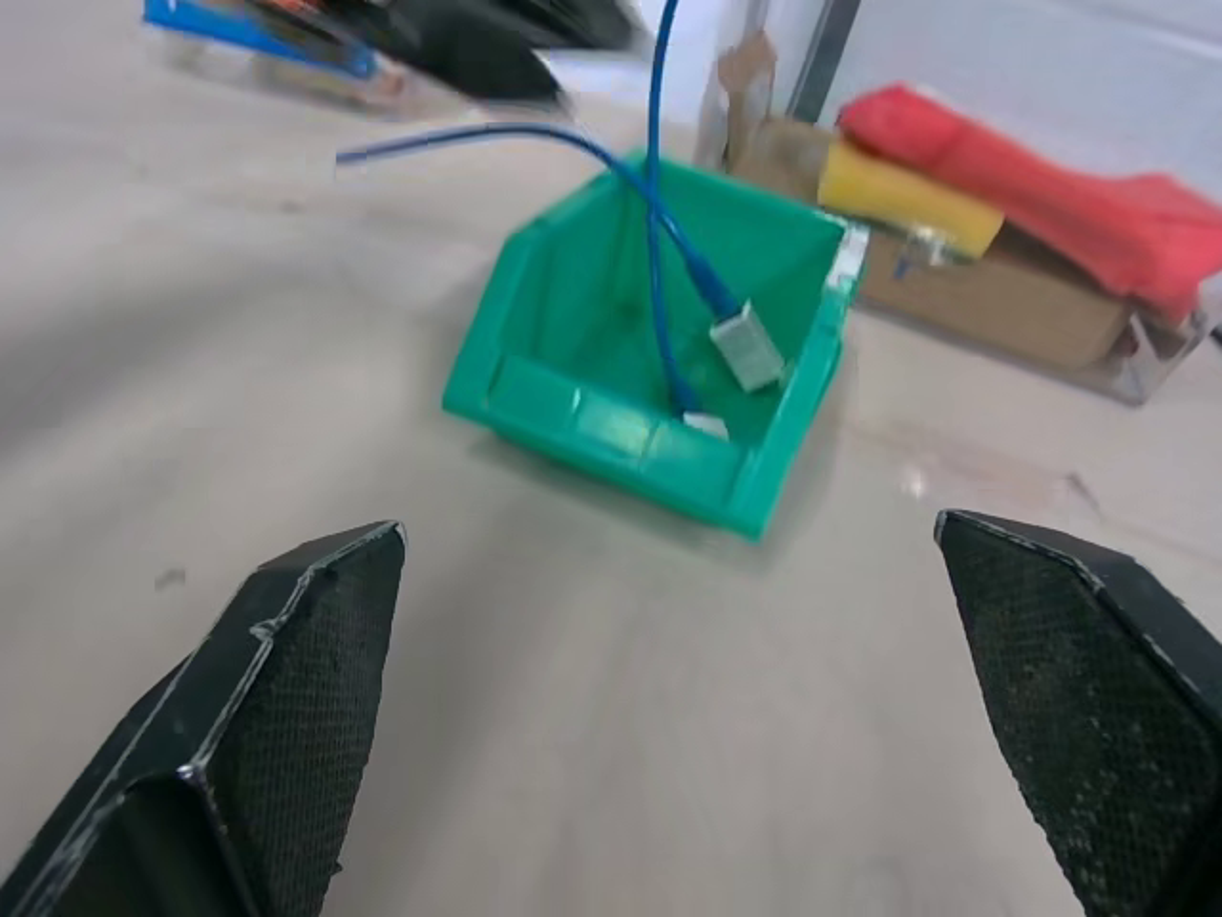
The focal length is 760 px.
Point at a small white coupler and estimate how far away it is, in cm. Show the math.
Position in the image: (749, 350)
Edge pixels: (729, 319), (768, 384)
Size in pixels = √((768 − 729)² + (384 − 319)²) = 76 px
Real size ≈ 3.4 cm
Depth = focal length × real size ÷ size in pixels = 760 × 3.4 ÷ 76 = 34.0 cm
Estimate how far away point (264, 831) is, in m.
0.06
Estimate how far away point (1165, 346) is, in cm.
40.8
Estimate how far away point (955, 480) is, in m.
0.33
